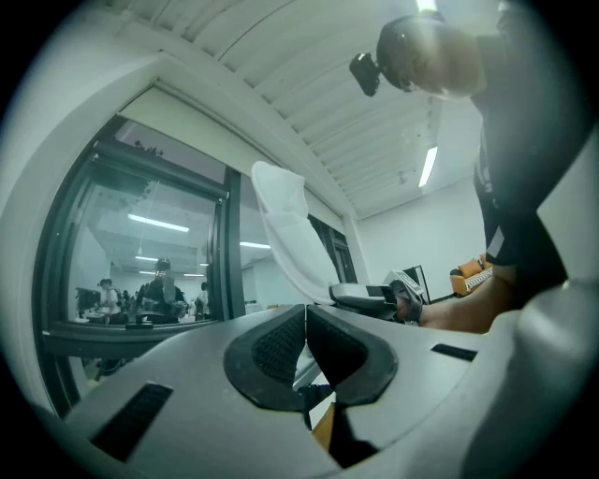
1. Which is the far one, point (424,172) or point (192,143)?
point (424,172)
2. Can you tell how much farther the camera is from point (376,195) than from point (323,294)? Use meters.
about 2.97 m
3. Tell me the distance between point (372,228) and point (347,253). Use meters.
about 1.23 m
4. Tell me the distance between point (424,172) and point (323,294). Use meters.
about 3.00 m
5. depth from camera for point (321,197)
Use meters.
about 2.42 m
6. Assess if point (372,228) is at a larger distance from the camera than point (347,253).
yes
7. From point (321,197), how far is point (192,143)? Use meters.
about 2.06 m
